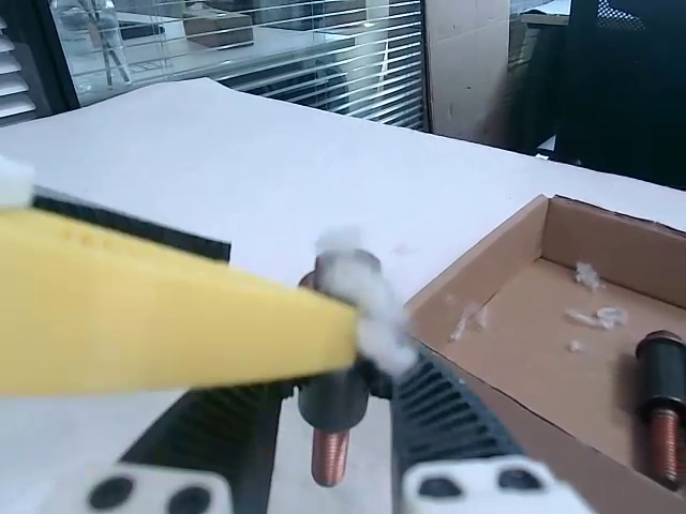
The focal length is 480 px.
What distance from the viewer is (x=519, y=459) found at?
3.28 inches

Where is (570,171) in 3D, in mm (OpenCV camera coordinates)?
(198, -77, 433)

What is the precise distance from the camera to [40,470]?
198 millimetres

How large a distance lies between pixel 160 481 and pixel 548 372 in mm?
209

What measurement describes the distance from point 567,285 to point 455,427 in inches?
9.09

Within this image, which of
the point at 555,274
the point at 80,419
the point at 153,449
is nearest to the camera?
the point at 153,449

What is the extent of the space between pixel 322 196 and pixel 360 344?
0.301 meters

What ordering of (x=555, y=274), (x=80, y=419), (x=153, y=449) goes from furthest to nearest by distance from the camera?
1. (x=555, y=274)
2. (x=80, y=419)
3. (x=153, y=449)

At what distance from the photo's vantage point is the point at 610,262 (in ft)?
0.950

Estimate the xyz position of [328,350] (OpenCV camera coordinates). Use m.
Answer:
(-0.004, 0.020, 0.102)

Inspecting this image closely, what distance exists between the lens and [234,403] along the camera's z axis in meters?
0.098

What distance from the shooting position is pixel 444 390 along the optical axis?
0.105 meters

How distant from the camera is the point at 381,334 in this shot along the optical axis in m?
0.106

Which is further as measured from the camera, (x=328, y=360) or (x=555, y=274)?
(x=555, y=274)

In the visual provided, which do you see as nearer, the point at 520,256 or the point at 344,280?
the point at 344,280

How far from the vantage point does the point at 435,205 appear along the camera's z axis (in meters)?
0.385

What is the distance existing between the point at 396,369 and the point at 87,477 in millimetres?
63

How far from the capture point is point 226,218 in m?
0.369

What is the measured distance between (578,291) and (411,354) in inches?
8.41

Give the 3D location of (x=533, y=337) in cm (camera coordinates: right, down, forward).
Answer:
(9.8, 4.3, 25.8)

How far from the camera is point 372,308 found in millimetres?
106

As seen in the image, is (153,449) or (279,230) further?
(279,230)
